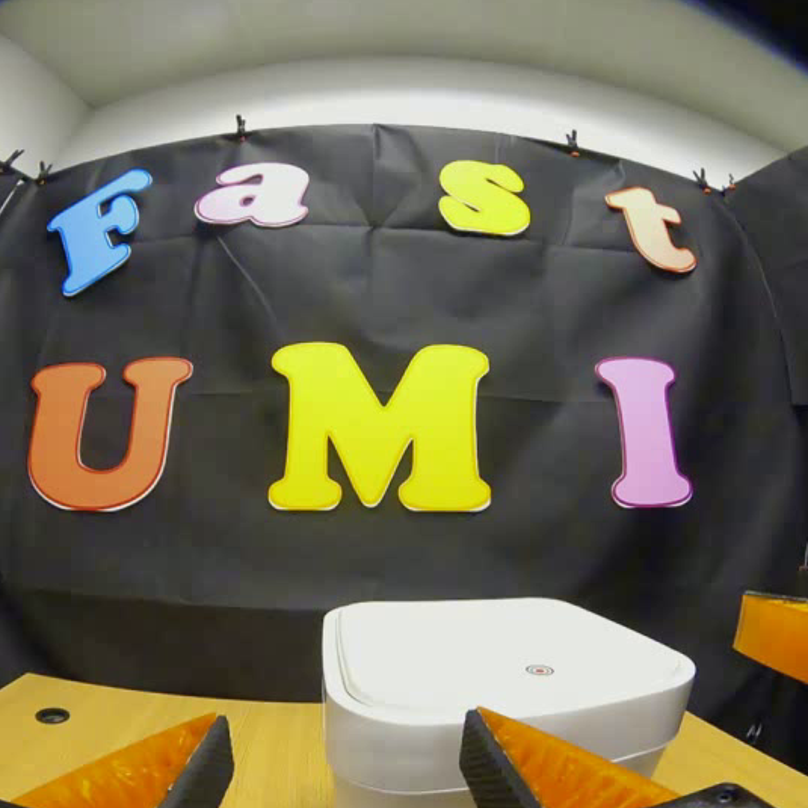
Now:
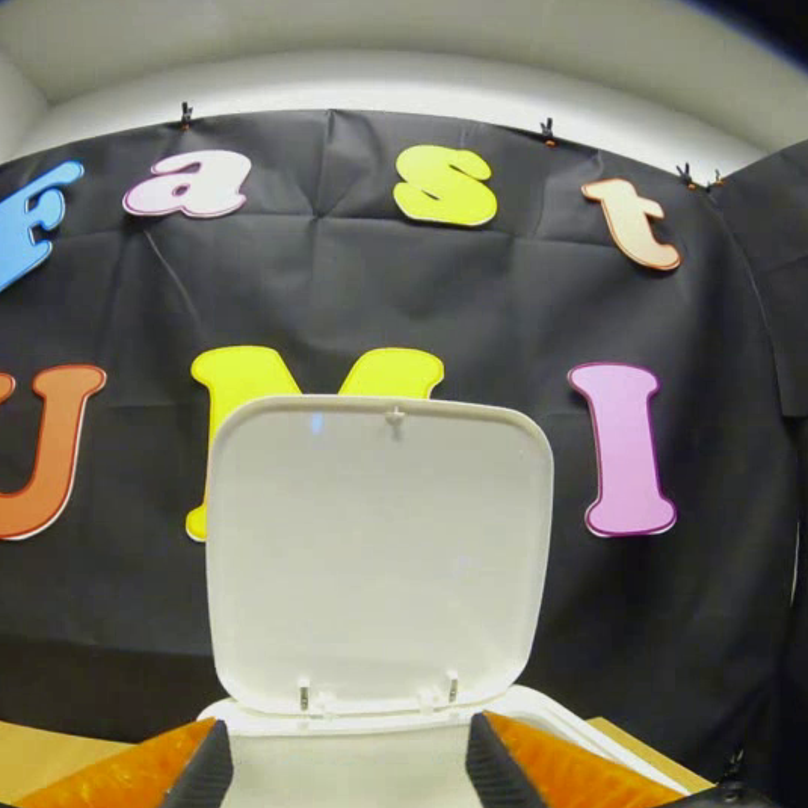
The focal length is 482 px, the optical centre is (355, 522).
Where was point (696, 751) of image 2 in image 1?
[721, 710]
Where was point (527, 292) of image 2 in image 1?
[559, 294]
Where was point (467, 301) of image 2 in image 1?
[507, 303]
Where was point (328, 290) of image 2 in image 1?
[386, 293]
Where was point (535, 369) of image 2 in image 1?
[567, 362]
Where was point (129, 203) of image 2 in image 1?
[200, 211]
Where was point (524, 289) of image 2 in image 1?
[557, 291]
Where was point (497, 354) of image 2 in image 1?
[534, 349]
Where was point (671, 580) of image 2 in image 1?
[690, 550]
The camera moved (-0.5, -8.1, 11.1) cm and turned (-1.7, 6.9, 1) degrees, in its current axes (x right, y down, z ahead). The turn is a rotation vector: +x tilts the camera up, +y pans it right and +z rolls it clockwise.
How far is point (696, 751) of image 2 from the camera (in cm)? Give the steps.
Same point in image 1: (721, 710)
Lens distortion: too large to triangulate
Estimated depth ≈ 63.9 cm
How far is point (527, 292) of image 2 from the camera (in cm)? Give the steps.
Same point in image 1: (559, 294)
Lens distortion: too large to triangulate
Estimated depth ≈ 62.7 cm
